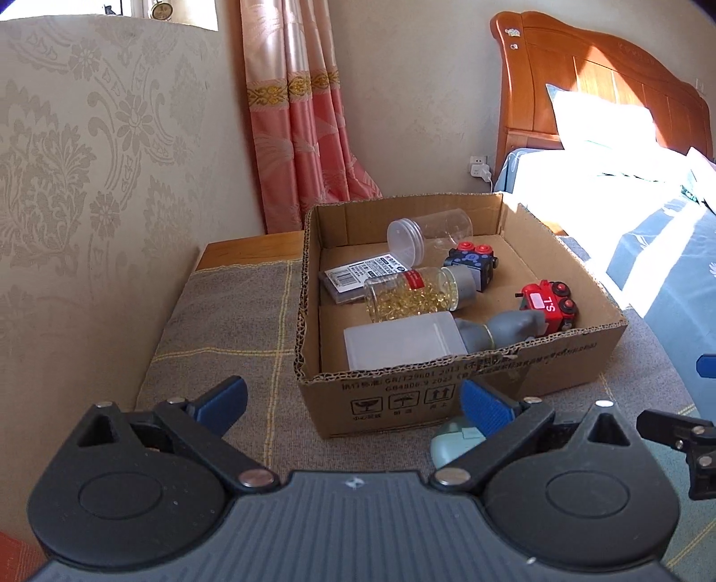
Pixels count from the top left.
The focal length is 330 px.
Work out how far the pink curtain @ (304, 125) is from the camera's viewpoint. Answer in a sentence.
Measured from the camera, the pink curtain @ (304, 125) is 0.741 m away.

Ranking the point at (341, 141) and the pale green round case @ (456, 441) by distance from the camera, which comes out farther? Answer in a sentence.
Ranking the point at (341, 141) and the pale green round case @ (456, 441) by depth, the farther comes out as the point at (341, 141).

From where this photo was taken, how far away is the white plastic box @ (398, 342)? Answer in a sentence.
The depth of the white plastic box @ (398, 342) is 0.230 m.

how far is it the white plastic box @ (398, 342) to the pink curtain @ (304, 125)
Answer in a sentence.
The estimated distance from the pink curtain @ (304, 125) to the white plastic box @ (398, 342) is 0.704 m.

